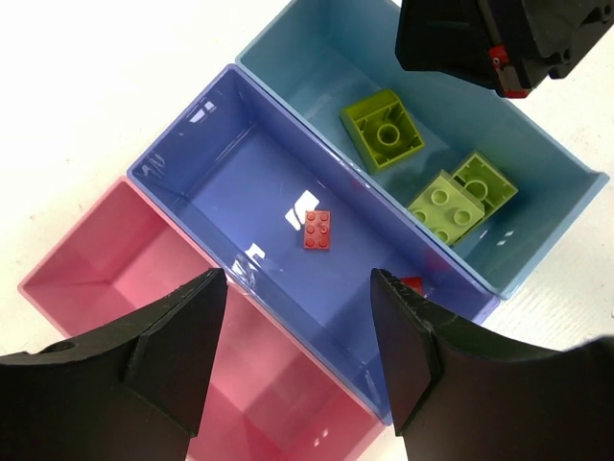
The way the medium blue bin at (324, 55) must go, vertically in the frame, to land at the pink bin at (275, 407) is down.
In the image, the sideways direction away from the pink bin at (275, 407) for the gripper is right.
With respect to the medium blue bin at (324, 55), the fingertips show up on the left side of the frame.
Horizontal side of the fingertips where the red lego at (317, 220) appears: right
